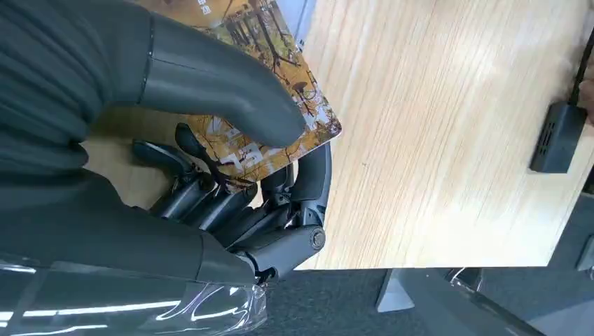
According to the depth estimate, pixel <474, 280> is 1.7 metres from the camera.
